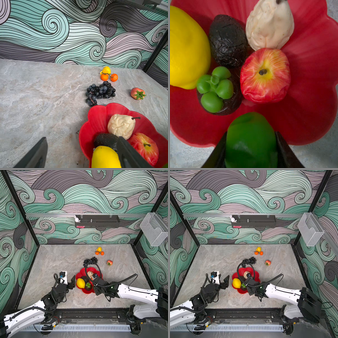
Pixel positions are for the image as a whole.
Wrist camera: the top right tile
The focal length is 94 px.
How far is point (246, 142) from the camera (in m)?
0.068
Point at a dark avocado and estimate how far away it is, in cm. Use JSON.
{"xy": [228, 42], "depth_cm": 11.8}
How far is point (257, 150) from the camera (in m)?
0.066
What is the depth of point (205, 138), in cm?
11.7
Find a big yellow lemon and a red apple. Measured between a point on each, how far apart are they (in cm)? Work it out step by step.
Big yellow lemon: pixel (174, 46), depth ≈ 9.7 cm
Red apple: pixel (264, 75), depth ≈ 10.2 cm
Offset across the image ≈ 9.7 cm
Depth offset = 10.2 - 9.7 = 0.5 cm
Distance = √(offset across the image² + depth offset²) = √(9.7² + 0.5²) = 9.7 cm
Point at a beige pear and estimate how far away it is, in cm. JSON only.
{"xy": [269, 24], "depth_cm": 9.9}
